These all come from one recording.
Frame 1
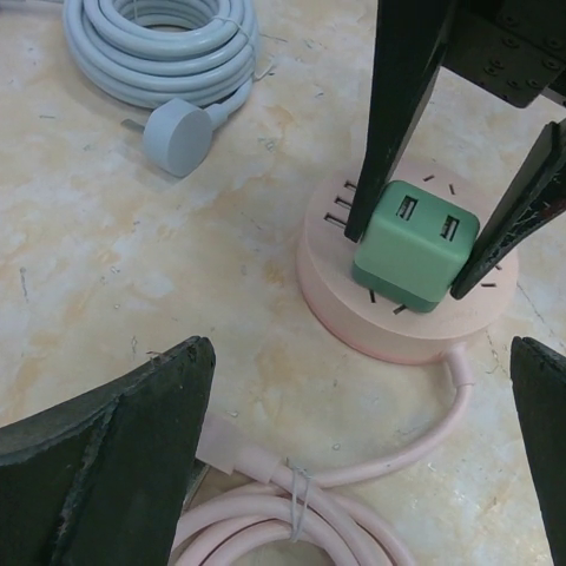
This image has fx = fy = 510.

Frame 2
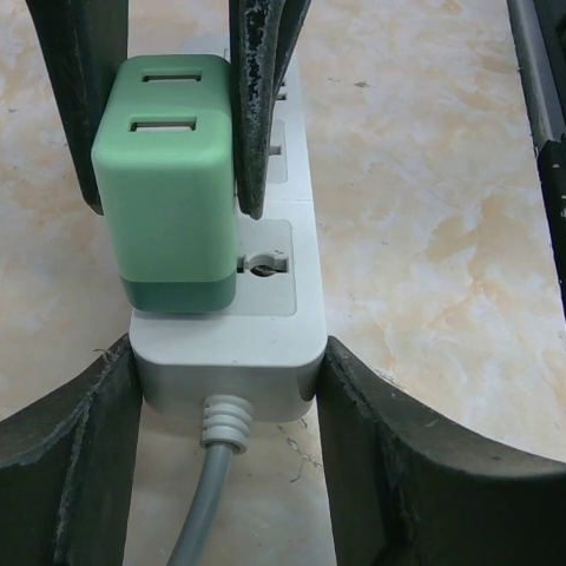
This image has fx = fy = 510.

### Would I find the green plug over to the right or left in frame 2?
left

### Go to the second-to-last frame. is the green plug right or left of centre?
right

